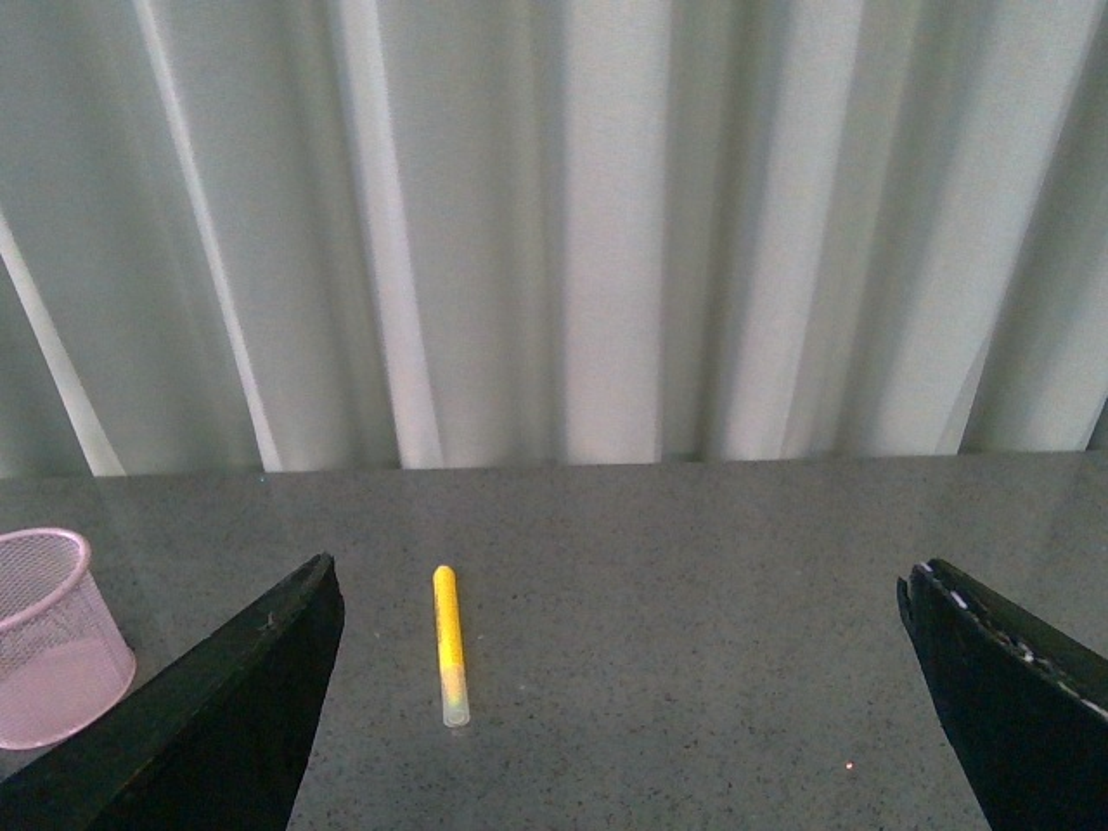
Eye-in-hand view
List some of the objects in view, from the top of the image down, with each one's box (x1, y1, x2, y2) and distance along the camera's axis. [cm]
white curtain: [0, 0, 1108, 476]; 54.3 cm
pink mesh cup: [0, 528, 135, 750]; 39.1 cm
yellow marker: [433, 566, 469, 727]; 42.9 cm

